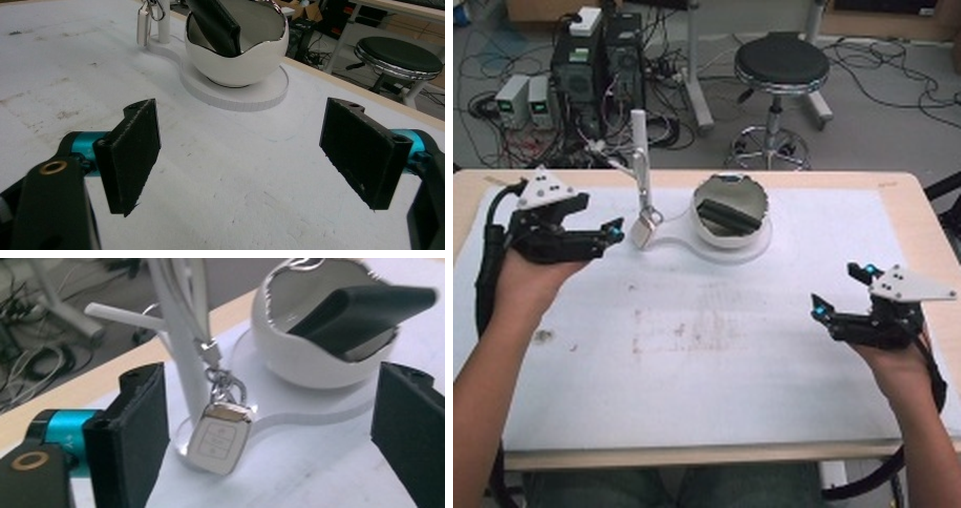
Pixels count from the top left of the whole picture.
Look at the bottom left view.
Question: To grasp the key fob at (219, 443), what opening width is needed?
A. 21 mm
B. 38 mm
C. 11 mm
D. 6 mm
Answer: B

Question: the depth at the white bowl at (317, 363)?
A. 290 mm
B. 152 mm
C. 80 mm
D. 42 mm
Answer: A

